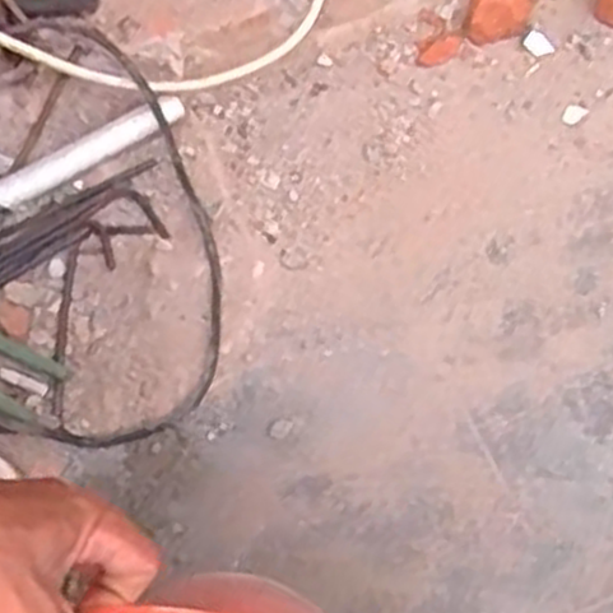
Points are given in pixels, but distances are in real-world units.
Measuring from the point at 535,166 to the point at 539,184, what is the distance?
25 millimetres

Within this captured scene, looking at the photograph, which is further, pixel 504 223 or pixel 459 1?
pixel 459 1

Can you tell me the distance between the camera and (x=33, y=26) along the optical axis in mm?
911

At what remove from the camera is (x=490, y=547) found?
717mm

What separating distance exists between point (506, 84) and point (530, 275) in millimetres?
226

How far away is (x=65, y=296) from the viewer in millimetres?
876

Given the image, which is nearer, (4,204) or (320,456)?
(320,456)

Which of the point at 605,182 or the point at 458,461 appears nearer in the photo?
the point at 458,461

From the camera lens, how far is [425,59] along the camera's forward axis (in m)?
0.980

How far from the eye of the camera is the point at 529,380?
78.4cm

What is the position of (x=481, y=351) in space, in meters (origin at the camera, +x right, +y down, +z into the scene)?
(0.143, 0.036, 0.805)

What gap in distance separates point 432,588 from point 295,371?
8.07 inches

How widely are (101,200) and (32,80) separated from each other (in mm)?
136

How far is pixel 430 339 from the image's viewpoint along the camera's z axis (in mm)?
816

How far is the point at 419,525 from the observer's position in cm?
73.6

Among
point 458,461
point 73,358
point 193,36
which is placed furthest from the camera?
point 193,36

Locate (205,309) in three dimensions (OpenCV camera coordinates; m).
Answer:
(-0.080, 0.002, 0.824)

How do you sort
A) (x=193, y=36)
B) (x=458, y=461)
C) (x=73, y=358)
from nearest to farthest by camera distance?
(x=458, y=461) → (x=73, y=358) → (x=193, y=36)

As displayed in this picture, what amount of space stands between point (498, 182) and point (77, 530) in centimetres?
57.2

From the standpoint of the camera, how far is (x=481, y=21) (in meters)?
0.945

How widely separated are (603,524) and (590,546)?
0.019 metres

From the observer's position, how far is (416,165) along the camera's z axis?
912mm

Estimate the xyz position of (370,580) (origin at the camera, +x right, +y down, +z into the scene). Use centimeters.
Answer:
(4.7, 19.7, 72.3)
